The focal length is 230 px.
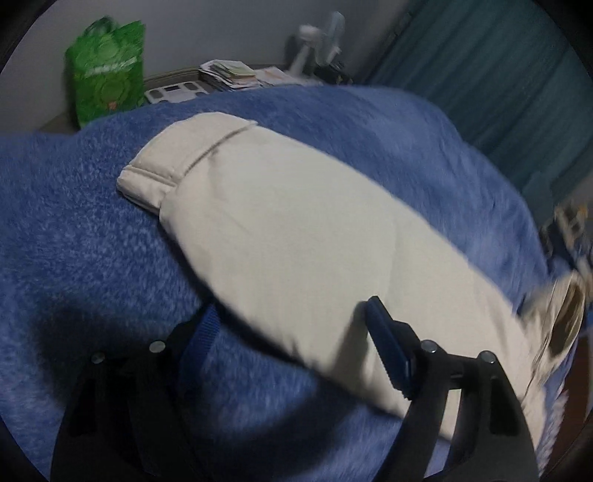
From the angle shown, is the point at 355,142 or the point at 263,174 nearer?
the point at 263,174

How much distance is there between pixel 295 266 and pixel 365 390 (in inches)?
3.22

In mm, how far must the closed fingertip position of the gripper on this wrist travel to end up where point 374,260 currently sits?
55

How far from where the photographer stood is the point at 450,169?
16.97 inches

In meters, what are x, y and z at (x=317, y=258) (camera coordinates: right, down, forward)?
(0.012, 0.008, 0.120)

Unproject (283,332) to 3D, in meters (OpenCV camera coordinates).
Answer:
(-0.005, 0.041, 0.098)

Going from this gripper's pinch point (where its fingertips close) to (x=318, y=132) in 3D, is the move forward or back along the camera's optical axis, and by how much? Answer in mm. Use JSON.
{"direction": "forward", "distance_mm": 96}

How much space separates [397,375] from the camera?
0.069 metres

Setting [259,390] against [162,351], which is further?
[259,390]

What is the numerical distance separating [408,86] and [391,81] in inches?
6.31

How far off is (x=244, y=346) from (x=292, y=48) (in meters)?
1.671

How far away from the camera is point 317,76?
56.30 inches

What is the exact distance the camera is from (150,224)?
11.1cm

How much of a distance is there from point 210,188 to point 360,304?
10.2cm

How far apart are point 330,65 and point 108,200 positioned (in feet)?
6.286

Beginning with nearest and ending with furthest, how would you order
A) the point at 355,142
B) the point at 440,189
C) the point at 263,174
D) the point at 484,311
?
1. the point at 263,174
2. the point at 484,311
3. the point at 355,142
4. the point at 440,189

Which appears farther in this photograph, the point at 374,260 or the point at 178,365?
the point at 374,260

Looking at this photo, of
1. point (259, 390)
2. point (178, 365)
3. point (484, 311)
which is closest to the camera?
point (178, 365)

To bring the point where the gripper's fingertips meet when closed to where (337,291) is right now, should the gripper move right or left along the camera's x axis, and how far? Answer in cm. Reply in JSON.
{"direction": "right", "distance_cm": 2.2}

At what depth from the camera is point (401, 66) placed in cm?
138.6

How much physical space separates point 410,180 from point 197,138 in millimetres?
241

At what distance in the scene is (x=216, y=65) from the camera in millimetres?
834

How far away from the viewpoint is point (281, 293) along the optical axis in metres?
0.104

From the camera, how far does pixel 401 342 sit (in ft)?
0.244

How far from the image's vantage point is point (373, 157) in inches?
9.53

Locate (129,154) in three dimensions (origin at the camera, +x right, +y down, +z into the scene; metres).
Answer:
(-0.122, -0.065, 0.126)

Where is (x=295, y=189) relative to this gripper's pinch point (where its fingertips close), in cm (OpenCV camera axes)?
(0.1, -6.7, 0.5)
